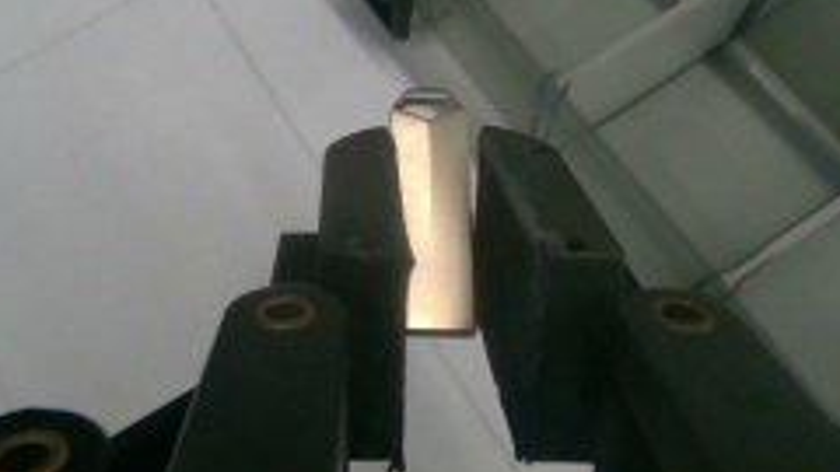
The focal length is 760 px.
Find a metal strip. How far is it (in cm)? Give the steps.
Pixel: (432, 211)
Edge pixels: (429, 88), (434, 333)
Apparent span = sqrt((434 - 429)**2 + (333 - 88)**2) = 245 px
Actual span ~ 3.0 cm
Distance from the camera = focal length * actual span / apparent span = 760 * 3.0 / 245 = 9.3 cm
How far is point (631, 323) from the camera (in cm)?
6.8
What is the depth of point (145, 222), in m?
0.194
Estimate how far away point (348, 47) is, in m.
0.208
